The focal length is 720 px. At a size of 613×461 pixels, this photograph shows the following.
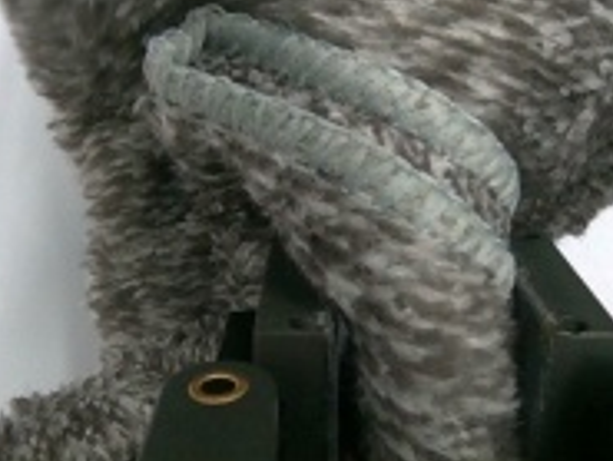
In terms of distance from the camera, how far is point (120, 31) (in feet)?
0.296

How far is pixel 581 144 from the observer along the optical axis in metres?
0.091

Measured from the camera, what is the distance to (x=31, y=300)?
7.34 inches

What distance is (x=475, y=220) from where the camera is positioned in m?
0.081

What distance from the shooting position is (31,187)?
195 millimetres

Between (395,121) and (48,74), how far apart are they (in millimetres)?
46

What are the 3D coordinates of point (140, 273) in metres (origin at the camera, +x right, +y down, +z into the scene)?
(-0.028, 0.007, 0.126)

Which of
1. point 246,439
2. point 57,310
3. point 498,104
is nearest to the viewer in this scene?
point 246,439

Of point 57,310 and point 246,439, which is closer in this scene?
point 246,439

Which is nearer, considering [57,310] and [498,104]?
[498,104]

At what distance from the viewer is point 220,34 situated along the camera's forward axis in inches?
3.48

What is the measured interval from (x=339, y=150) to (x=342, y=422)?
0.035 meters

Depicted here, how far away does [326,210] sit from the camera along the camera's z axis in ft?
0.266

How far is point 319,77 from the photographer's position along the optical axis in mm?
84

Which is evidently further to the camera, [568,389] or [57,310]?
[57,310]

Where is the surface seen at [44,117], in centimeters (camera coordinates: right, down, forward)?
(-7.2, -3.1, 20.1)

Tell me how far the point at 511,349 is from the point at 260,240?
0.041 m

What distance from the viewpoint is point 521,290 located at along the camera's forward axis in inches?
3.27

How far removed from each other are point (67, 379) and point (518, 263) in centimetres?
13.0

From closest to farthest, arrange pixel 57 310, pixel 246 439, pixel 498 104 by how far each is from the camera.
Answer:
1. pixel 246 439
2. pixel 498 104
3. pixel 57 310

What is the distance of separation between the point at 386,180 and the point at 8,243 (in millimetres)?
141

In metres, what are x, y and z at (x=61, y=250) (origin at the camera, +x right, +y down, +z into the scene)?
(-0.064, 0.005, 0.191)

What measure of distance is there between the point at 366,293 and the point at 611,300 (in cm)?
13.6
